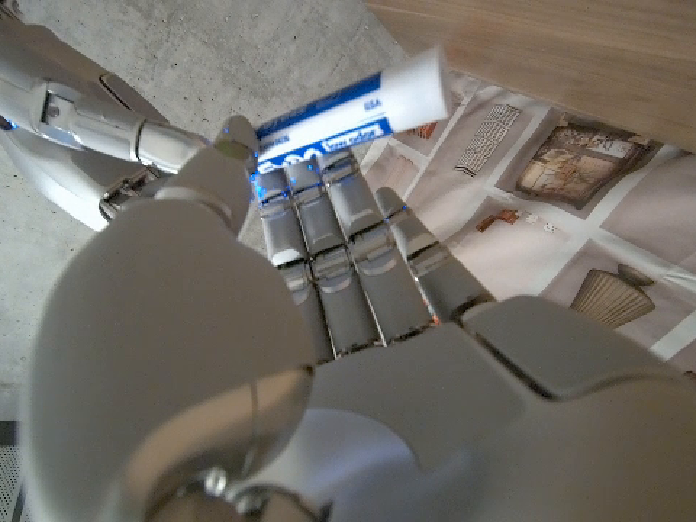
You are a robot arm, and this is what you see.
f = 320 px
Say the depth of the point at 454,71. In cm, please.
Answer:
approximately 75.9 centimetres
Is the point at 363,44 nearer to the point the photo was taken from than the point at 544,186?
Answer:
no
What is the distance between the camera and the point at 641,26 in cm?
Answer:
approximately 33.0 centimetres
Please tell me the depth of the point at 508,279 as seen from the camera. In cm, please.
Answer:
approximately 56.1 centimetres
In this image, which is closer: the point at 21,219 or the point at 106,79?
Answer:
the point at 106,79
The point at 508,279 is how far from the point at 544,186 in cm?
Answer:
approximately 14.9 centimetres
